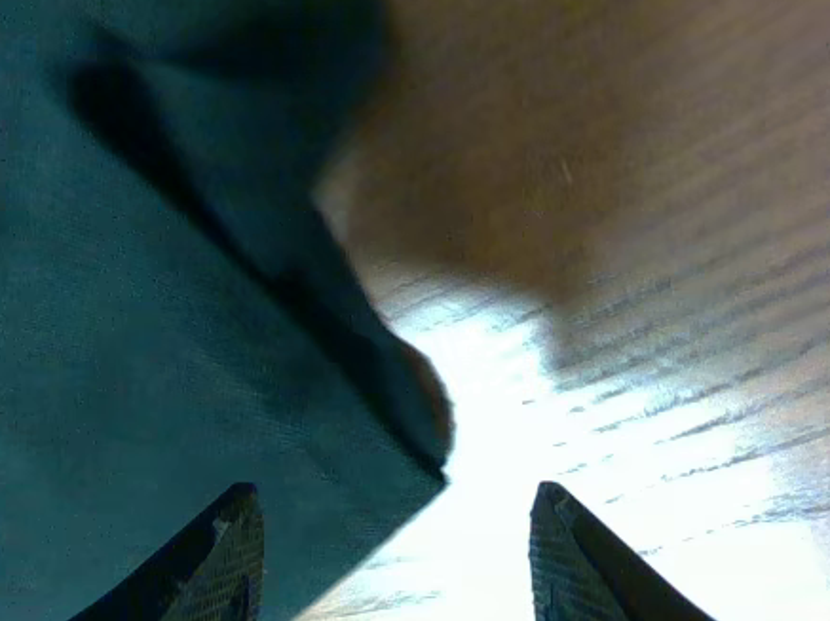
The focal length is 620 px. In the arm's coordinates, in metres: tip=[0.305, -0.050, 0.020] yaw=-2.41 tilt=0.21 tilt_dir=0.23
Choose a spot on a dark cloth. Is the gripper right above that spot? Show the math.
Dark cloth: at (94, 346)
Where the gripper would land: (425, 429)
Error right in the image ≈ -0.073 m
Error up in the image ≈ 0.012 m
Image right, in the arm's axes = (cos(yaw), sin(yaw)) = (cos(-2.41), sin(-2.41)) = (-0.744, -0.668)
Image up, in the arm's axes = (-sin(yaw), cos(yaw)) = (0.668, -0.744)
Move = error right × image right + error up × image up = -0.073 × (-0.744, -0.668) + 0.012 × (0.668, -0.744) = (0.062, 0.040) m
New position = tip + move = (0.305, -0.050) + (0.062, 0.040) = (0.367, -0.010) m
Distance to move = √(0.062² + 0.040²) = 0.074 m
Lined up (within 0.02 m)? 0.074 ≥ 0.02, so no
